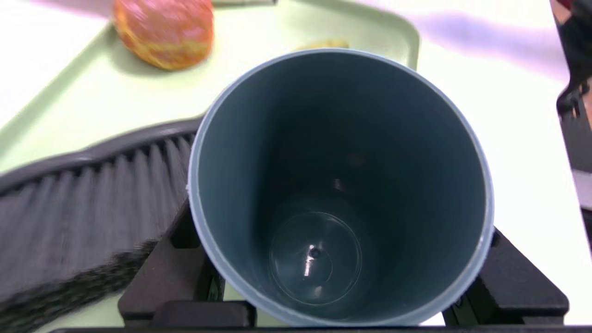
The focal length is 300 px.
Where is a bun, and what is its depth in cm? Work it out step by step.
Pixel: (165, 32)
Edge pixels: (119, 35), (213, 35)
Size in pixels = 213 - 119 = 94 px
True size ≈ 7.0 cm
Depth = focal length * true size / size in pixels = 300 * 7.0 / 94 = 22.3 cm
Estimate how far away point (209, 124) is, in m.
0.074
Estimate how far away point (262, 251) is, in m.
0.147
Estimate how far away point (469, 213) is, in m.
0.074
